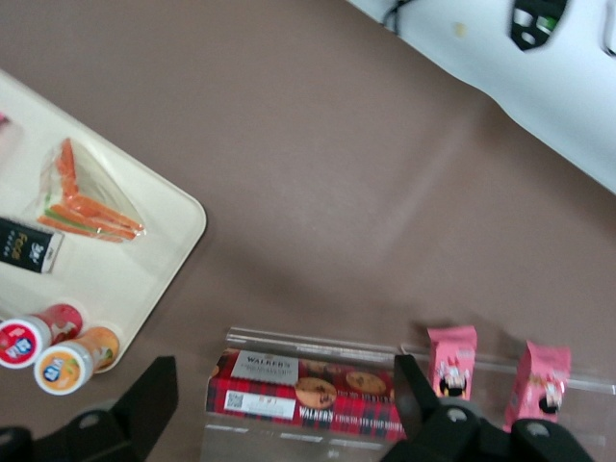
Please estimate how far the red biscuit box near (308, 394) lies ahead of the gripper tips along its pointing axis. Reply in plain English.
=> Something like 0.216 m.
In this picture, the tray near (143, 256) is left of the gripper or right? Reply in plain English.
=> For the tray near (143, 256), it's left.
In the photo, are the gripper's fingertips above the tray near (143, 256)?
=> No.
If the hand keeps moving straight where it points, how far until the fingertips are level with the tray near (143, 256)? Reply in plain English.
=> Approx. 0.330 m.
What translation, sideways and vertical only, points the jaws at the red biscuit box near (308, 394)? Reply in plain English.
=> Approximately 0.004 m to the right and 0.147 m down.
